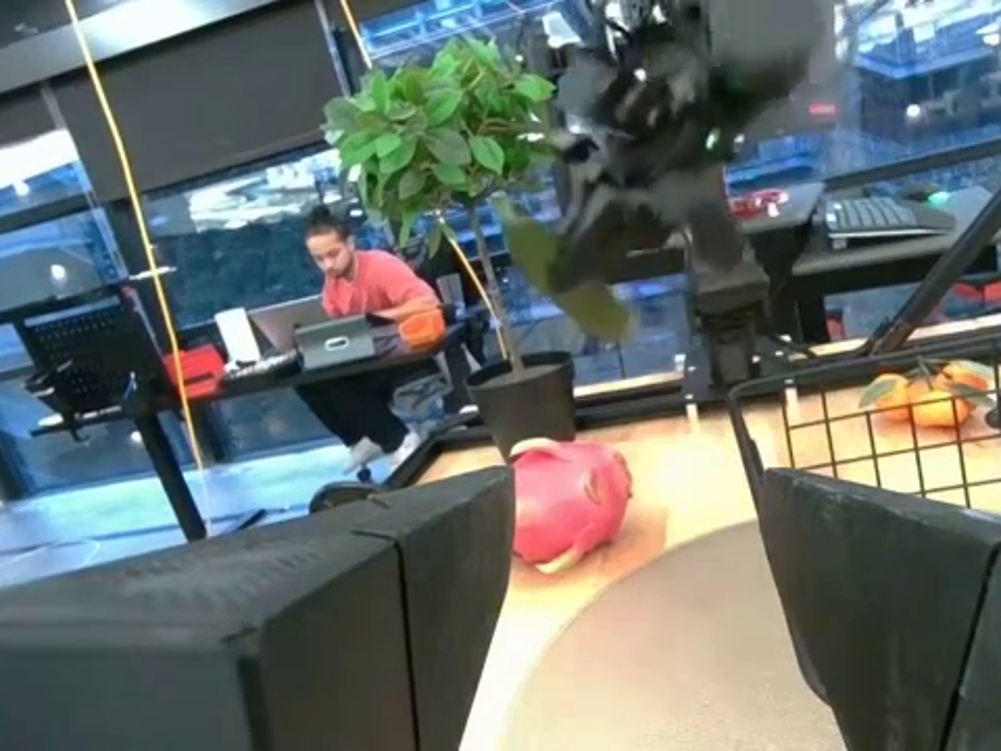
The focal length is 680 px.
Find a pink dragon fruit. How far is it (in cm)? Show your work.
Position in the image: (572, 478)
Endpoints: (570, 442), (573, 561)
Size in the image = sqrt((573 - 570)**2 + (561 - 442)**2) = 119 px
Physical size ~ 9.2 cm
Depth = focal length * physical size / size in the image = 680 * 9.2 / 119 = 52.6 cm
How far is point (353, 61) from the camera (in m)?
3.502
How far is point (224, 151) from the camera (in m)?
3.662
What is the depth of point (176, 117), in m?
3.625
